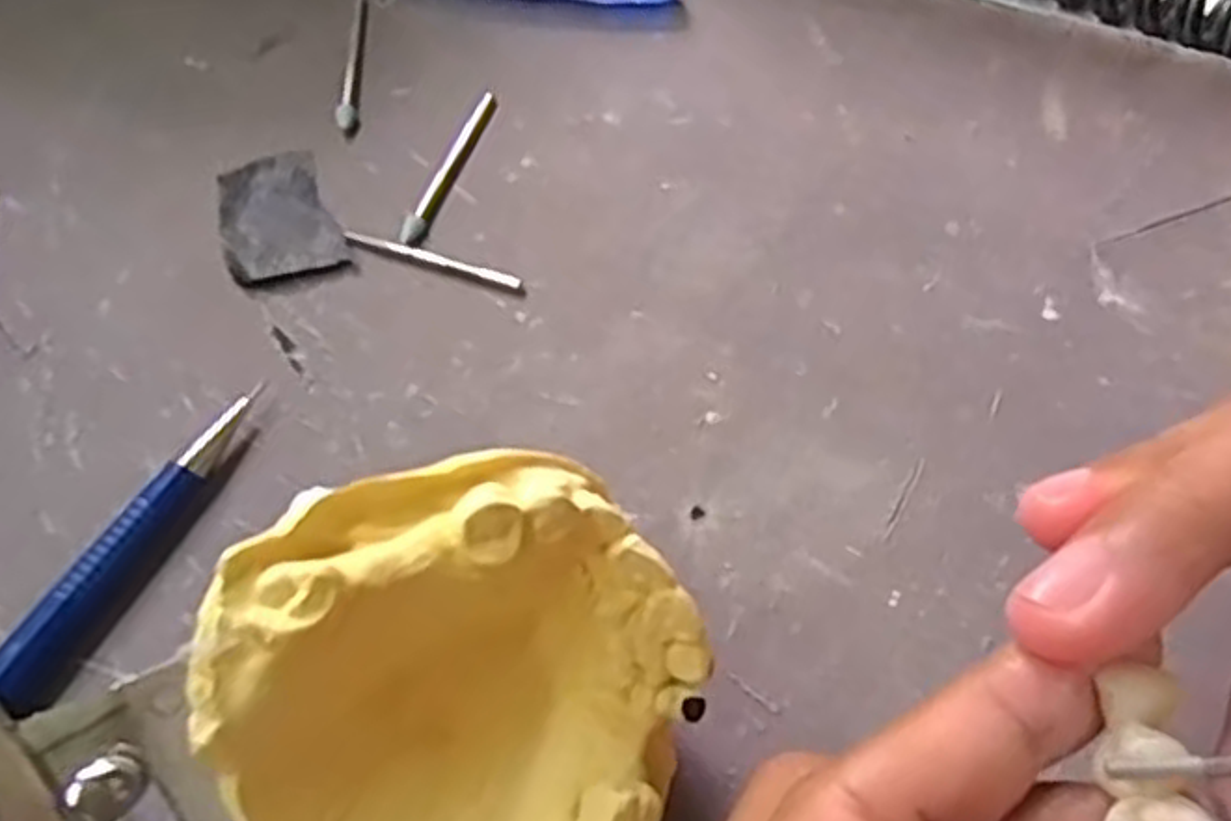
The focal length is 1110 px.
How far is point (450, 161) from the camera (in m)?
0.23
